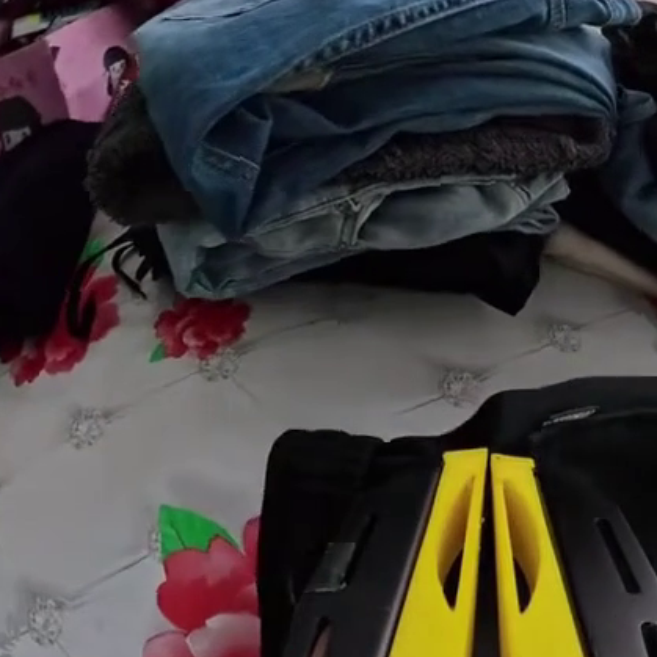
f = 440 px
The surface at x=182, y=156 further away than the surface at x=604, y=292?
A) Yes B) No

B

Tell me how far into the scene the surface at x=193, y=140 sits, measured from the camera.
A) 7.3in B) 4.1in

A

Which one is deeper in the image, the surface at x=431, y=336 or the surface at x=201, y=562?
A) the surface at x=431, y=336 B) the surface at x=201, y=562

A

Range to the surface at x=240, y=143?
A) 7.7in B) 15.2in C) 5.5in D) 10.8in

A

how far the surface at x=364, y=331 from the surface at x=201, y=562
A) 7.5in B) 13.2in C) 23.3in D) 41.0in

A

